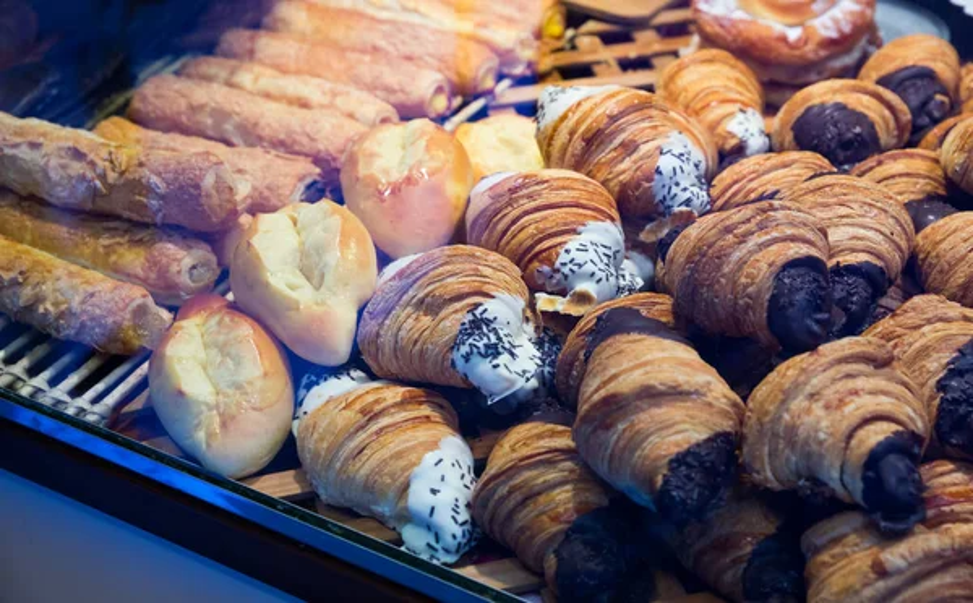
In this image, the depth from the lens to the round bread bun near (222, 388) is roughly 28.4 in.
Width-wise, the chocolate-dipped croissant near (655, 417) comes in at 2.8 in.
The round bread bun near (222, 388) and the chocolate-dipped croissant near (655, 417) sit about 9.8 in from each other.
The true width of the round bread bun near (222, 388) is 2.9 in.
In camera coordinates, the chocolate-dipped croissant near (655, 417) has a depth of 23.6 in.
